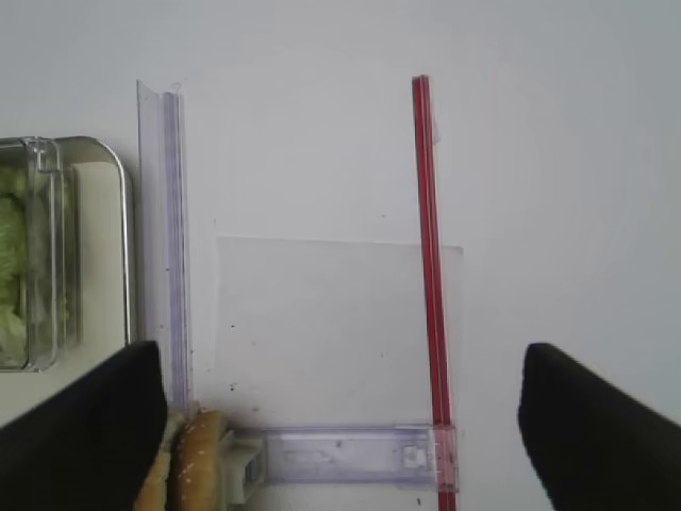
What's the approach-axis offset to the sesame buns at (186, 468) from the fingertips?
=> 0.099 m.
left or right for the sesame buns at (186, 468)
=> Left.
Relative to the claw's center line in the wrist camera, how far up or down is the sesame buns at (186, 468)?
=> Down: 0.125 m.
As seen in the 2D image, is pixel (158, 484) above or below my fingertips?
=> Below.
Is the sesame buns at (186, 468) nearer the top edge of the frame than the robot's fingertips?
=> No.
